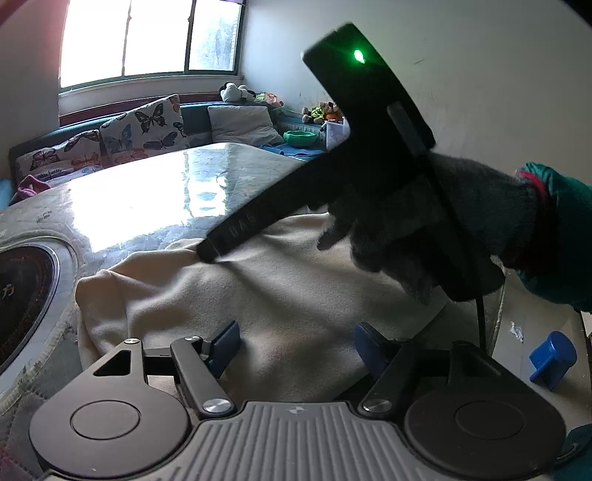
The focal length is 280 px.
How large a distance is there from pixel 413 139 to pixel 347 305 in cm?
11.5

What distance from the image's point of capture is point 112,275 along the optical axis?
0.162m

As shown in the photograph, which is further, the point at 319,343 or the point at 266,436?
the point at 319,343

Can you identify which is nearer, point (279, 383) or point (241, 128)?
point (279, 383)

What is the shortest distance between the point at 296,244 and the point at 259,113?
228.5 cm

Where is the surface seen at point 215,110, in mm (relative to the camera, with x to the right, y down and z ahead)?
(-652, -1179, 1881)

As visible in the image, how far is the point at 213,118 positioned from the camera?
1895mm

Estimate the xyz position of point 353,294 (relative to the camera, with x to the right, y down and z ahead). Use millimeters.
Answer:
(39, 24, 189)

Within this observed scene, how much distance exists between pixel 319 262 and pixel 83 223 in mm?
305

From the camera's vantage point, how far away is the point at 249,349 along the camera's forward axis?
0.485 ft

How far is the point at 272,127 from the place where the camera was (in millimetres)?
2190

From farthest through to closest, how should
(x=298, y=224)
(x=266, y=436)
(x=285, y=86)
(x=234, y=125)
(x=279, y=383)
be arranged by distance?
(x=285, y=86) > (x=234, y=125) > (x=298, y=224) > (x=279, y=383) > (x=266, y=436)

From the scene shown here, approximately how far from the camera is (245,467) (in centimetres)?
4.1

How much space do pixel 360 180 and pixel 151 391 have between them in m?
0.119

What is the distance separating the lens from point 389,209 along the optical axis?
0.436 feet

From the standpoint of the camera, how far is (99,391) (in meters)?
0.053

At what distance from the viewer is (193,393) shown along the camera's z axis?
2.56 inches

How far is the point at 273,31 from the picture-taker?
2112 mm

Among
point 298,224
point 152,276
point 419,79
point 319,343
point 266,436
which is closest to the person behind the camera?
point 266,436

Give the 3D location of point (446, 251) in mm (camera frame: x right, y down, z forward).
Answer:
(80, -4, 133)

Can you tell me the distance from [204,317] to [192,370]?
0.296ft

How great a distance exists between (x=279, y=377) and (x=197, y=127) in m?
2.180

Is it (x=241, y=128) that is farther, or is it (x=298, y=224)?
(x=241, y=128)
